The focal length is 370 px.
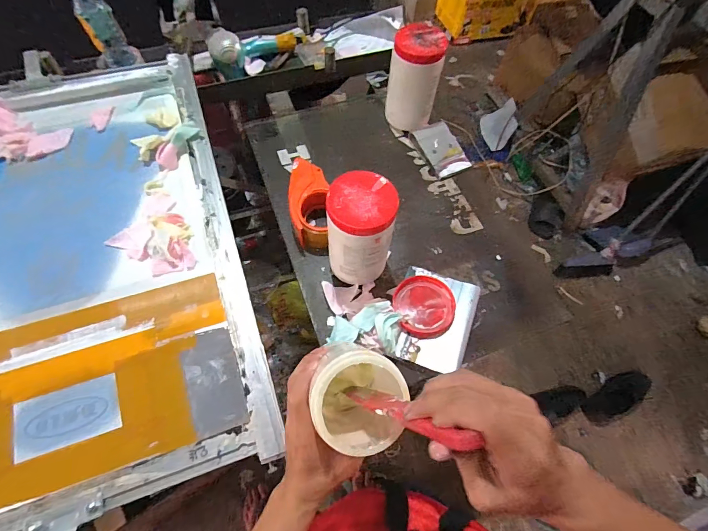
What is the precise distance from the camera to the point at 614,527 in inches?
10.44

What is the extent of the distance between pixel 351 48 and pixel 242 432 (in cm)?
87.5

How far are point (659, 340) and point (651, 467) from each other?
1.763ft

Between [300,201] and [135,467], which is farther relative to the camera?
[300,201]

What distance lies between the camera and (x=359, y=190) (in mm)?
489

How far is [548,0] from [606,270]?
157.5cm

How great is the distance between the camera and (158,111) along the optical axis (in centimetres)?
69.0

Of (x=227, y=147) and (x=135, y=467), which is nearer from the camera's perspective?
(x=135, y=467)

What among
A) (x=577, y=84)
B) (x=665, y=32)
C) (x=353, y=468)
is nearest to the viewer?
(x=353, y=468)

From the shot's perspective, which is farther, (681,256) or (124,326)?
(681,256)

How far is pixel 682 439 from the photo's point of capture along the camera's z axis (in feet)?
4.453

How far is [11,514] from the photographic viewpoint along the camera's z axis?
42.3 cm

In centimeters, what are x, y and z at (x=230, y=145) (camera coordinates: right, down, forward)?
(-48.5, -47.1, 143.7)

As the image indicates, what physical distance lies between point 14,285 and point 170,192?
268 millimetres

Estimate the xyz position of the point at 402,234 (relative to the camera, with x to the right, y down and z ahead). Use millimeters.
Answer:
(87, -54, 652)

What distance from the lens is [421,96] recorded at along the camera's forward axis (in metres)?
0.695

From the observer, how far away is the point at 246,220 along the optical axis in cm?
165.6

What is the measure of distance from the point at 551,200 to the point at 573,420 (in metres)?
0.959

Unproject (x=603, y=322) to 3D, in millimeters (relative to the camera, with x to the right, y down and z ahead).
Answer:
(1029, 236, 1516)

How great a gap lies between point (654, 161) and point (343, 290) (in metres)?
1.361

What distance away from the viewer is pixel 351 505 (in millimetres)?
541

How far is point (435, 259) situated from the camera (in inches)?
25.24

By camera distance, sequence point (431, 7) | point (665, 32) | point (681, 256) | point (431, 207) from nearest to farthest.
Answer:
point (431, 207), point (665, 32), point (681, 256), point (431, 7)
